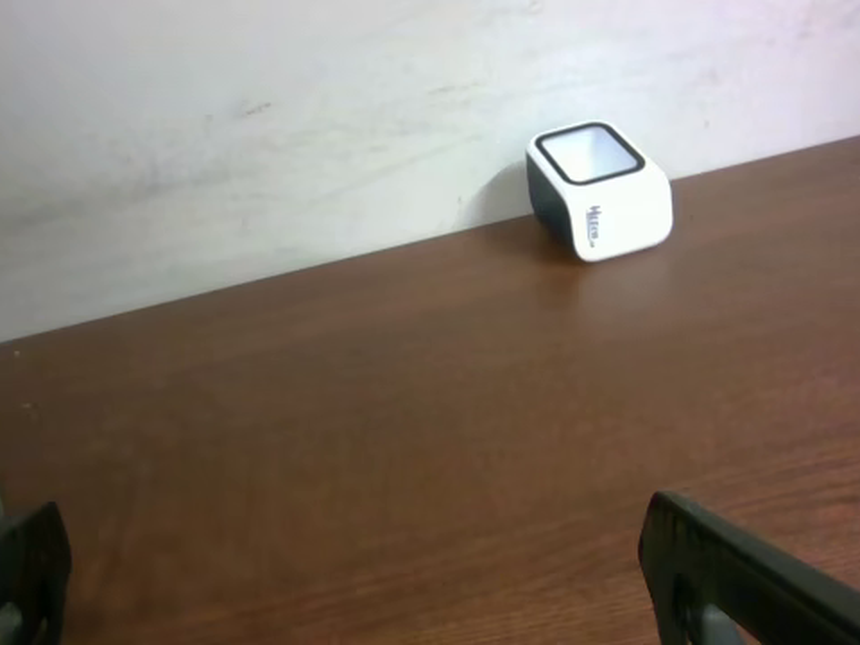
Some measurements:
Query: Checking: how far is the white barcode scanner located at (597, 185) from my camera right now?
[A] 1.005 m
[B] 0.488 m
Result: [B] 0.488 m
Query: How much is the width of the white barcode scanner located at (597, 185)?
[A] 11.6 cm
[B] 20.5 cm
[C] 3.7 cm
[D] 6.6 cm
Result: [A] 11.6 cm
